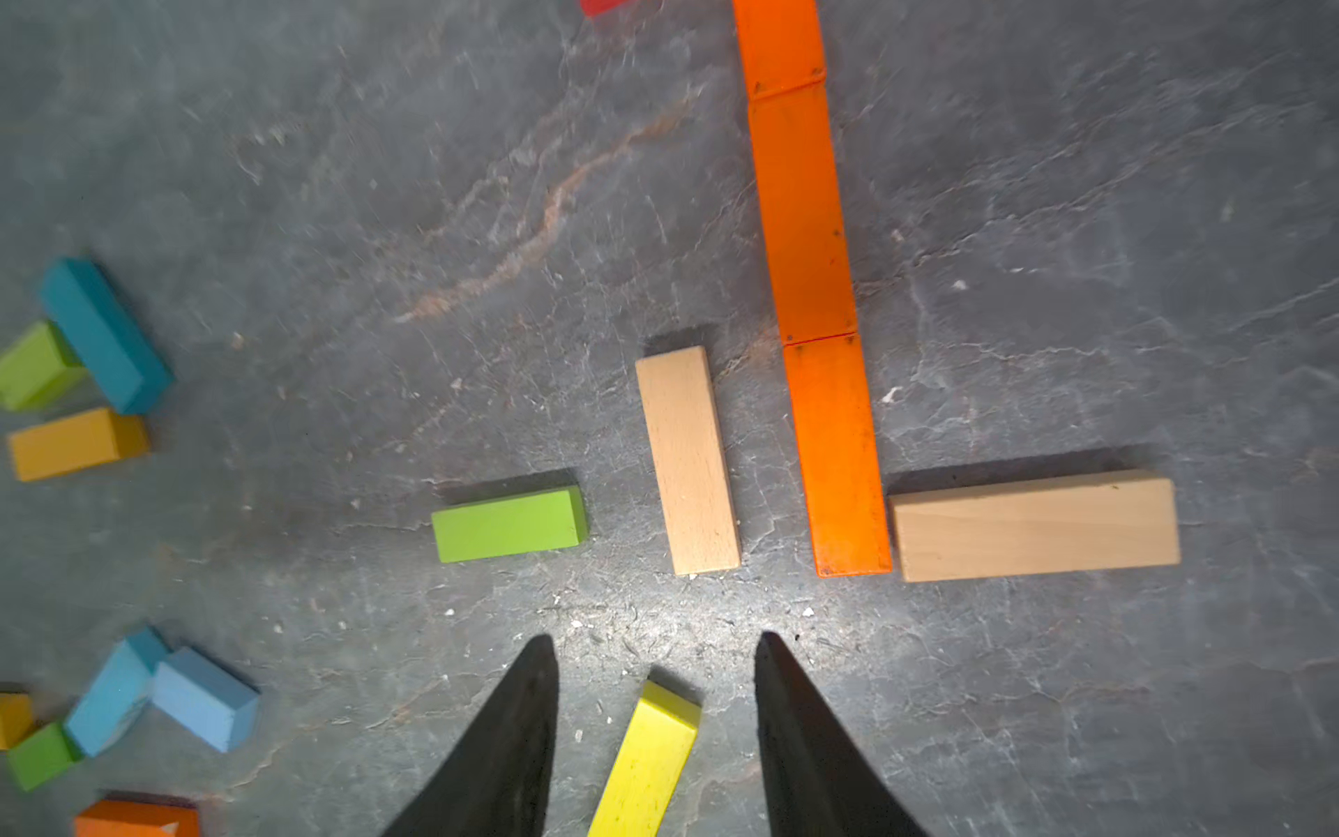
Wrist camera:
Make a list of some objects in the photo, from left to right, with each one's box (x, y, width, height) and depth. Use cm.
blue block: [64, 628, 104, 129]; 29.2 cm
blue block: [153, 648, 106, 105]; 27.3 cm
green block: [432, 485, 156, 78]; 22.1 cm
yellow block: [589, 681, 112, 156]; 21.7 cm
natural wood block: [636, 347, 105, 228]; 20.3 cm
orange block: [734, 0, 92, 100]; 18.4 cm
orange block: [750, 84, 108, 261]; 18.7 cm
orange block: [783, 335, 109, 242]; 19.0 cm
natural wood block: [889, 471, 291, 111]; 17.0 cm

